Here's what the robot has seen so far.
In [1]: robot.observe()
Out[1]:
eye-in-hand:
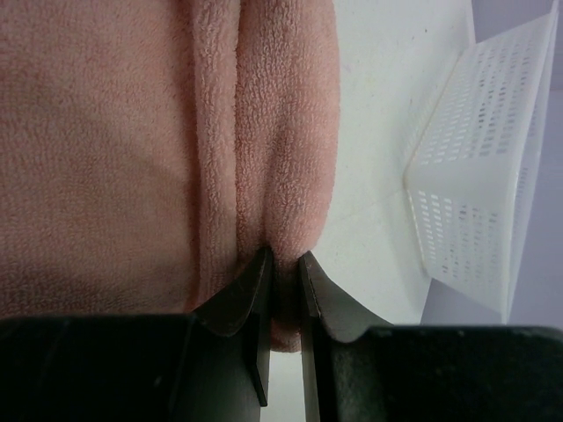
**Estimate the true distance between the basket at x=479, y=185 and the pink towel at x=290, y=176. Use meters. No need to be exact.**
about 0.23 metres

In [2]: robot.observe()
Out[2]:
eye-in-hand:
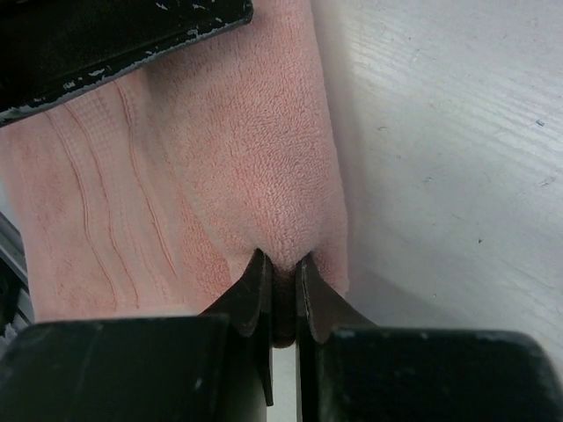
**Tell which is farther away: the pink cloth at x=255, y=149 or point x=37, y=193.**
point x=37, y=193

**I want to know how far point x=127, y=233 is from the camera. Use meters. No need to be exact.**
about 0.21 metres

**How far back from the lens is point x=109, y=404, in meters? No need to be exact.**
about 0.03 metres

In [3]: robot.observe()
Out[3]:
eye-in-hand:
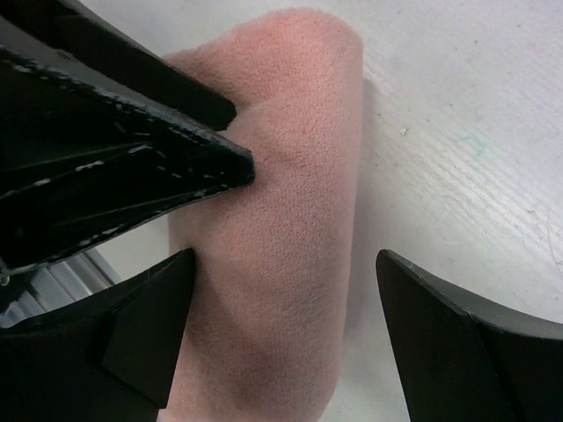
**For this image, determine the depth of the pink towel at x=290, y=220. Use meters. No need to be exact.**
about 0.13 metres

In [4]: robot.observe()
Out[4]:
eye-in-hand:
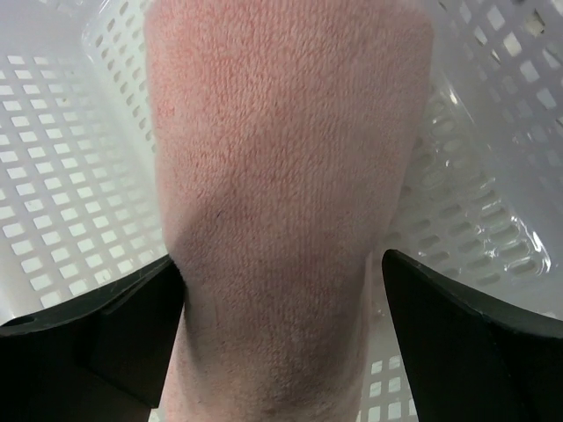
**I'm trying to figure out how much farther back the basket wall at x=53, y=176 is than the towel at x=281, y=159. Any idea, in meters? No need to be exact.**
about 0.10 metres

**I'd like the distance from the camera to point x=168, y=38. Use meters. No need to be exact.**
about 0.09 metres

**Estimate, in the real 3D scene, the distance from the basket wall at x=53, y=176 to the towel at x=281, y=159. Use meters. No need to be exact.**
about 0.17 metres

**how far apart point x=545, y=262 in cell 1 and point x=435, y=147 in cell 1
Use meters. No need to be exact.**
about 0.32 metres

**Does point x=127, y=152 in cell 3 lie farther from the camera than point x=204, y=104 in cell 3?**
no

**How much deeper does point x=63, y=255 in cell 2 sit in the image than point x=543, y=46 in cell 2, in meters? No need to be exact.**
about 0.10 metres

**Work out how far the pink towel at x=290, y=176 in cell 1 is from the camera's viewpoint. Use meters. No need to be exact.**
about 0.14 metres

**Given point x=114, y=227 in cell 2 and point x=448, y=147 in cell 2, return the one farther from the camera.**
point x=114, y=227 in cell 2

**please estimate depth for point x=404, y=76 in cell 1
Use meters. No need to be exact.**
about 0.34 metres

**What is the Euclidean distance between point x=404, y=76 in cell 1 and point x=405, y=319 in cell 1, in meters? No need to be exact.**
about 0.30 metres

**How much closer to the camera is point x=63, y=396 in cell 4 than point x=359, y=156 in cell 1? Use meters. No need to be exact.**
0.21 metres

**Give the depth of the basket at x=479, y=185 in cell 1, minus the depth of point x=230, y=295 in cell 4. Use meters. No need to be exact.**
0.19 metres

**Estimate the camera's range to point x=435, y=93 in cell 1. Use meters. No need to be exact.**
about 0.42 metres

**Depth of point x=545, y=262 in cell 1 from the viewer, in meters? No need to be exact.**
about 0.52 metres

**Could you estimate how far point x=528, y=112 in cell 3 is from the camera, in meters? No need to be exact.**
about 0.18 metres

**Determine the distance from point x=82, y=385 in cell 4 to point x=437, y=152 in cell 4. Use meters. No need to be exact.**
about 0.16 metres

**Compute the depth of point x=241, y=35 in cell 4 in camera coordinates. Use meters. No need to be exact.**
about 0.09 metres

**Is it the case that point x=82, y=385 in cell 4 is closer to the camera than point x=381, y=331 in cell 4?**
yes

